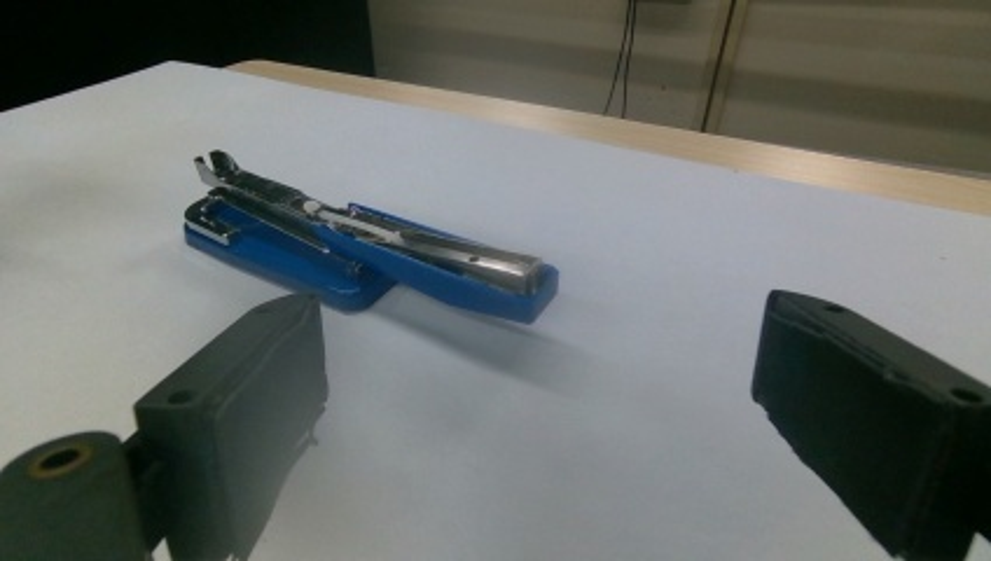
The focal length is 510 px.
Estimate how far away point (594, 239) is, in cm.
27.1
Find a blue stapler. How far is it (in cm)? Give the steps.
Location: (335, 251)
Edge pixels: (347, 309), (380, 212)
Apparent span = √((380 − 347)² + (309 − 212)²) = 102 px
Real span ≈ 4.7 cm
Distance from the camera = focal length × real span / apparent span = 510 × 4.7 / 102 = 23.5 cm
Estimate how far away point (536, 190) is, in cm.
31.2
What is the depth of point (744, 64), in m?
1.260
